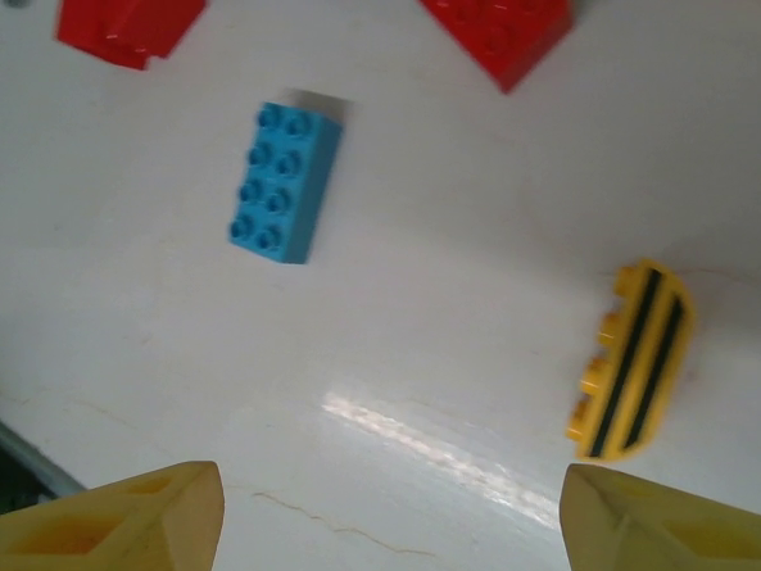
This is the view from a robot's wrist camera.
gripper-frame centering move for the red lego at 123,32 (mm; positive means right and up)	(-129, 83)
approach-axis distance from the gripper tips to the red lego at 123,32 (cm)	20.3
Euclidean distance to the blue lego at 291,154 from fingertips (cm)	15.5
